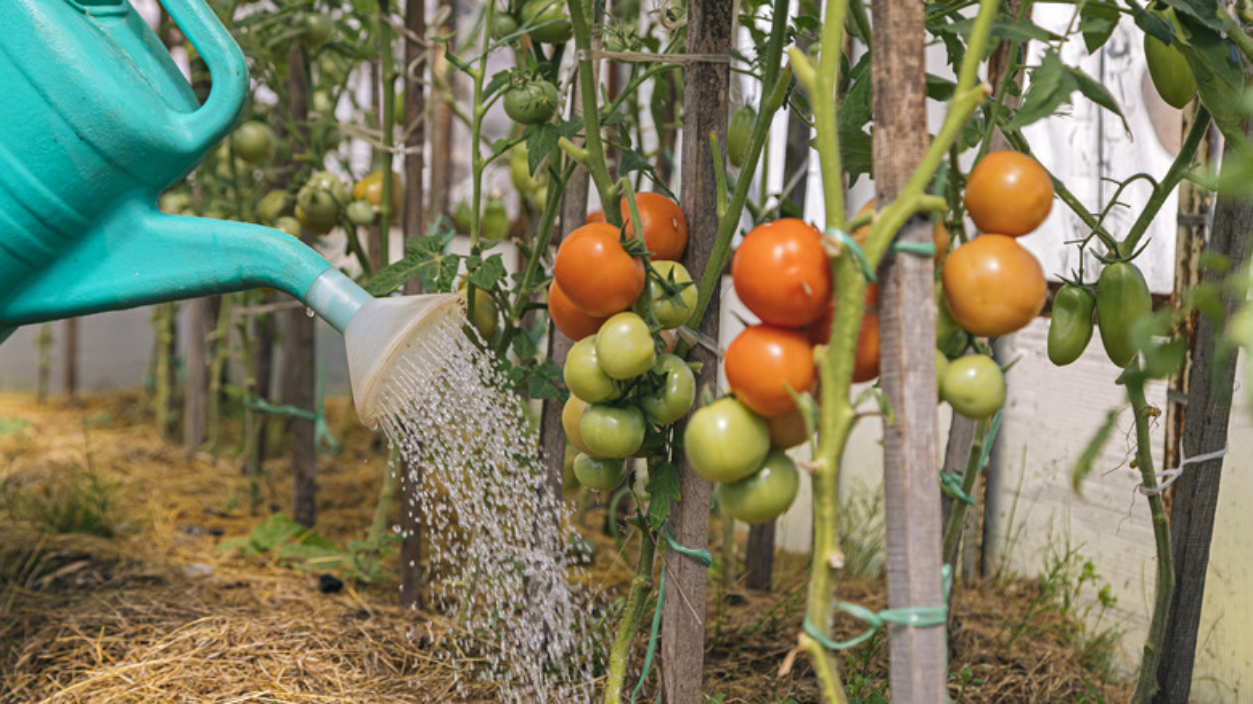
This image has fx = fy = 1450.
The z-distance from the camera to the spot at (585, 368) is 94 cm.
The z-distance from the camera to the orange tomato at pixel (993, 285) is 78 cm.
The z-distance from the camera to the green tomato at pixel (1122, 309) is 96 cm.
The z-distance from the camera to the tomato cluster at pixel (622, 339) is 90 cm.
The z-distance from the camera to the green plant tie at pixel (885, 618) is 79 cm.
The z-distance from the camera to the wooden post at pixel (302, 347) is 174 cm.
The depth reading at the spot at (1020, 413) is 164 cm.
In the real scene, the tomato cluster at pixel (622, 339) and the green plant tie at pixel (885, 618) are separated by 24 cm, point to point.
